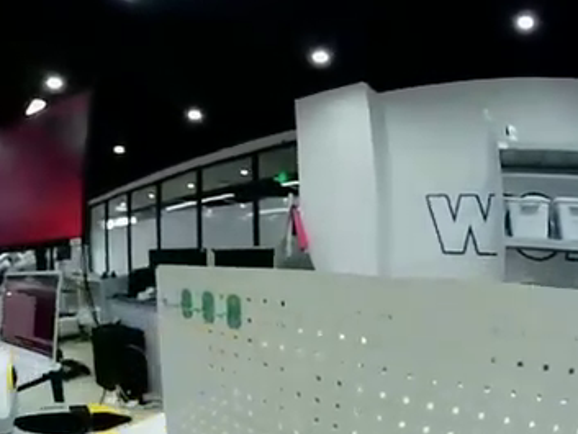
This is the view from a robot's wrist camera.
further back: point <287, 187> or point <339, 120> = Point <287, 187>
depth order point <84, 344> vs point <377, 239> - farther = Point <84, 344>
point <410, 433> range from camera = 0.3m
